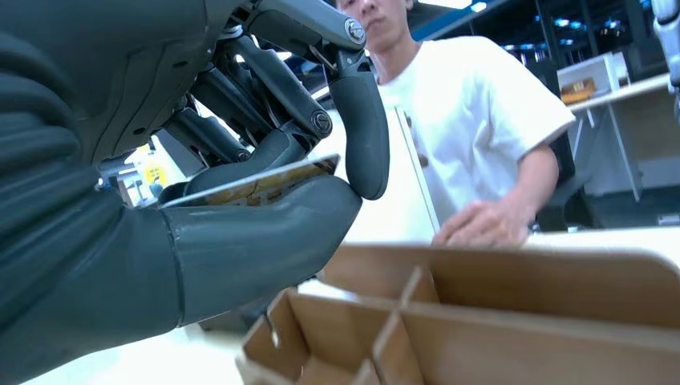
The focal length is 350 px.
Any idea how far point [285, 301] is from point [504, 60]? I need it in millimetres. 670 mm
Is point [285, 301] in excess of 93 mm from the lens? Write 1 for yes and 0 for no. 1
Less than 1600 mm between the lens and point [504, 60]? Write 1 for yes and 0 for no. 1
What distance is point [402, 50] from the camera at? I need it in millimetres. 758 mm
